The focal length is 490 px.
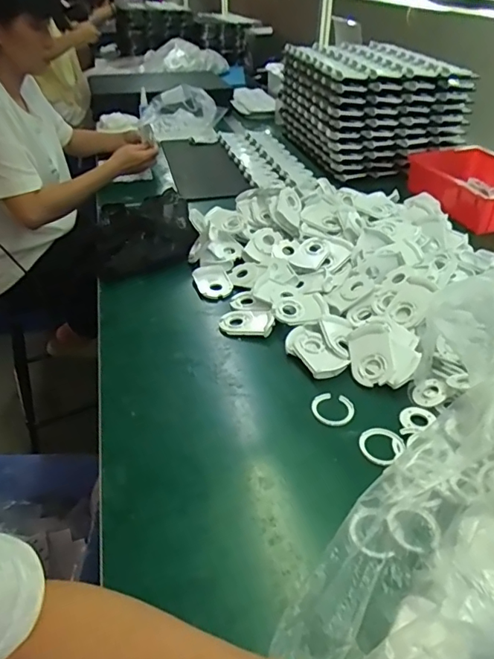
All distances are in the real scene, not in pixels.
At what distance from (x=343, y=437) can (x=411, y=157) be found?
1.004 metres

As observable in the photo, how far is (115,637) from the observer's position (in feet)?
1.168

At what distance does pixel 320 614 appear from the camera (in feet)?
1.331

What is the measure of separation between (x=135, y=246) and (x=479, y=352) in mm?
605

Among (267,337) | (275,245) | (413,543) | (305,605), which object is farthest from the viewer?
(275,245)

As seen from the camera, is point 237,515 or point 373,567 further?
point 237,515

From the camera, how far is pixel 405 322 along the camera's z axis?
2.336ft

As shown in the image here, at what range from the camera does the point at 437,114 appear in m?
1.280

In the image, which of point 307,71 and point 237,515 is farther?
point 307,71

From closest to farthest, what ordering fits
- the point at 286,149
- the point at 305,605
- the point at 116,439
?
the point at 305,605, the point at 116,439, the point at 286,149

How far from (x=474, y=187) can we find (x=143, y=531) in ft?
3.686

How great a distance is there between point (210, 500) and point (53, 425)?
1.238 metres

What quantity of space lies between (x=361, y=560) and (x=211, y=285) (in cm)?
53.3

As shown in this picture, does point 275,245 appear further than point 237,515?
Yes

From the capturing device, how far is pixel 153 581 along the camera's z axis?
441 mm

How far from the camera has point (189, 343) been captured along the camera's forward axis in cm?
72.1

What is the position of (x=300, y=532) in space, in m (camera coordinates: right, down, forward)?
(0.053, 0.202, 0.488)

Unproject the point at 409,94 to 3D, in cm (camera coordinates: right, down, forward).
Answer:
(40.4, -58.5, 121.8)

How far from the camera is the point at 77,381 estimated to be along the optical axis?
1756 millimetres

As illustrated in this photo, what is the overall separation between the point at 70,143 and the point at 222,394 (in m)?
1.031

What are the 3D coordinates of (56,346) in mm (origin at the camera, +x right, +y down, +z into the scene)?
(-654, 60, 1686)

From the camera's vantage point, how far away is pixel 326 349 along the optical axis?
0.696 meters

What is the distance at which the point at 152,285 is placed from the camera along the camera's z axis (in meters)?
0.864
